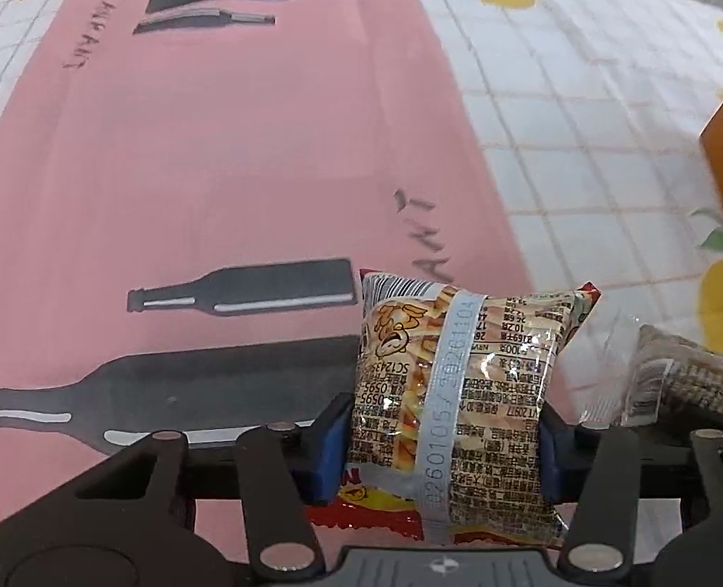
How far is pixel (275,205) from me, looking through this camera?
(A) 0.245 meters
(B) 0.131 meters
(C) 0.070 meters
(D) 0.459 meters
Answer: A
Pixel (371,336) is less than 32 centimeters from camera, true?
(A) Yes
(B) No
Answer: A
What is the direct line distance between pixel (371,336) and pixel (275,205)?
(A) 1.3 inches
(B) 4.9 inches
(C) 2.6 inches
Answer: B
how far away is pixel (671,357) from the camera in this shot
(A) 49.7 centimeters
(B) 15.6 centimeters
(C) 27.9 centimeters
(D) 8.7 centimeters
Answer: B
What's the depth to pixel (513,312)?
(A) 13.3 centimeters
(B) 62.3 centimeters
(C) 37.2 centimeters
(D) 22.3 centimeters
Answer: A
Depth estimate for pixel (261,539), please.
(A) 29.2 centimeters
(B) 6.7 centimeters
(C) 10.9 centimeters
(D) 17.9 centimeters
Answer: B
